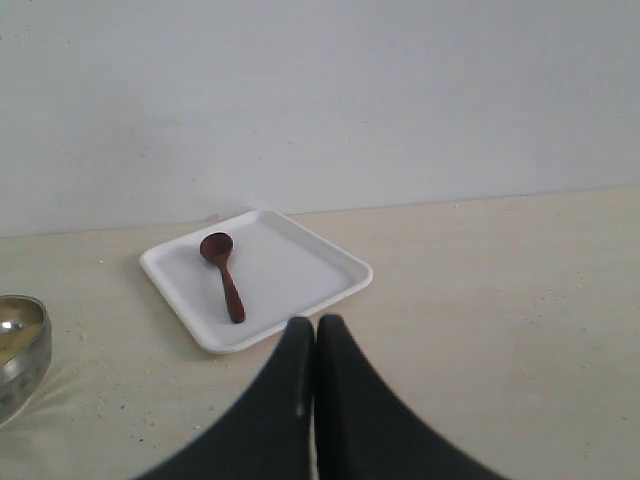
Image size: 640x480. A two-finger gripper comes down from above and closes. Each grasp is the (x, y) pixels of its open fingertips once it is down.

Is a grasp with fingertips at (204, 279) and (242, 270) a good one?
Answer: Yes

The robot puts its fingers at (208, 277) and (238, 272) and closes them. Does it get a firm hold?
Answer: Yes

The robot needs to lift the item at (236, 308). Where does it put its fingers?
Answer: [[211, 279], [238, 273]]

